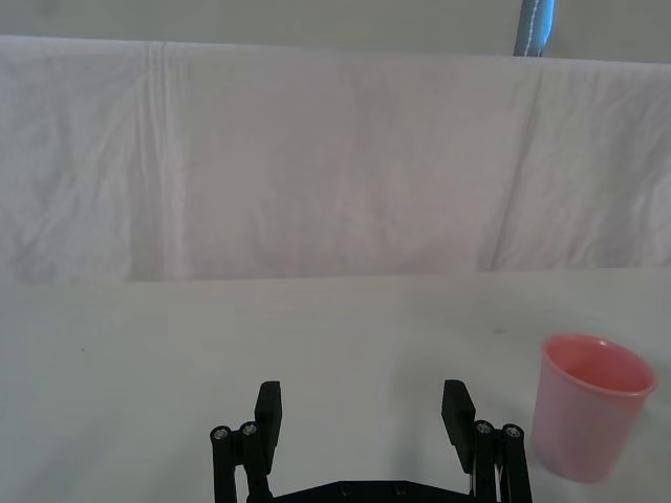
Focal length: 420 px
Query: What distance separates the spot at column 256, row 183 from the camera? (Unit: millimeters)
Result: Estimated at 564 millimeters.
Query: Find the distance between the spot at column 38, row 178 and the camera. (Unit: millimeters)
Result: The camera is 527 millimeters from the spot at column 38, row 178.
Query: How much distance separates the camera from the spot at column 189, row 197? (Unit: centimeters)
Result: It's roughly 56.2 centimeters from the lens.
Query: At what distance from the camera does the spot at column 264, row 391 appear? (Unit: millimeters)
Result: 169 millimeters from the camera.
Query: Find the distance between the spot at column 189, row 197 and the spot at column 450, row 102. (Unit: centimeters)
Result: It's about 37.1 centimeters.
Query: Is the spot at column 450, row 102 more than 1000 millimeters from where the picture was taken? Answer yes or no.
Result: No
